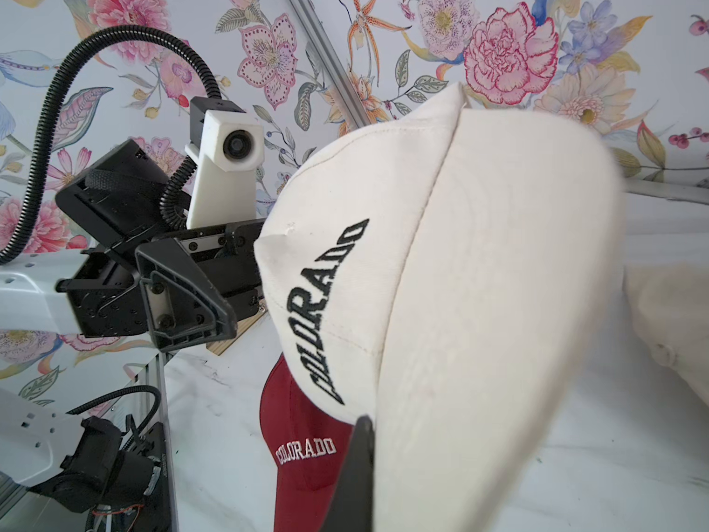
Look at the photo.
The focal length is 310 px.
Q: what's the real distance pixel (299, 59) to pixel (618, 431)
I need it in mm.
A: I'd say 834 millimetres.
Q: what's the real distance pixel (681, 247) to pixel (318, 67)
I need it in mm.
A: I'd say 760 millimetres.
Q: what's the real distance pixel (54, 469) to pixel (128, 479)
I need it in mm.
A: I'd say 95 millimetres.
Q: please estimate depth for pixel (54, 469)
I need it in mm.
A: 417 millimetres, roughly.
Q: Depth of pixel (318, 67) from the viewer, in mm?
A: Pixel (318, 67) sits about 758 millimetres away.
